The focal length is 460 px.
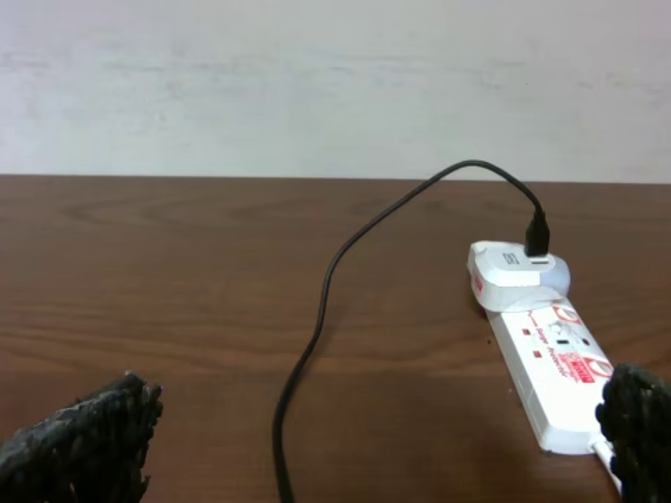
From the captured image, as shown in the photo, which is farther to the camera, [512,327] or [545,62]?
[545,62]

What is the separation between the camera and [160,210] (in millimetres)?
541

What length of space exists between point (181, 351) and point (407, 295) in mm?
188

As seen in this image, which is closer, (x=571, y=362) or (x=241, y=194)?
(x=571, y=362)

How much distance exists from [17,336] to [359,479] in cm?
28.6

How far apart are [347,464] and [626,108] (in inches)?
22.37

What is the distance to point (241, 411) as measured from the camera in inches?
11.58

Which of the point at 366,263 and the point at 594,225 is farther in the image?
the point at 594,225

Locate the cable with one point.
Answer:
(325, 298)

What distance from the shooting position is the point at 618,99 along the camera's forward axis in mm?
554

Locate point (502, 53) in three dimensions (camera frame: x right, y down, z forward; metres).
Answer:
(0.202, -0.239, 0.533)

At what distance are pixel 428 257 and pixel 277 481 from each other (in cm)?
25.9

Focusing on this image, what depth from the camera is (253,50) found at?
0.541m

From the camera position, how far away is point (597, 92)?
0.552 meters

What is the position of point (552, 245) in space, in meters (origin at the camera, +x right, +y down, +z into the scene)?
(0.232, -0.007, 0.469)

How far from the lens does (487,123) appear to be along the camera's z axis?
1.896 ft

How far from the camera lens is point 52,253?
46.2cm

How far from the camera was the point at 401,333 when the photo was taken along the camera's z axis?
0.354 m
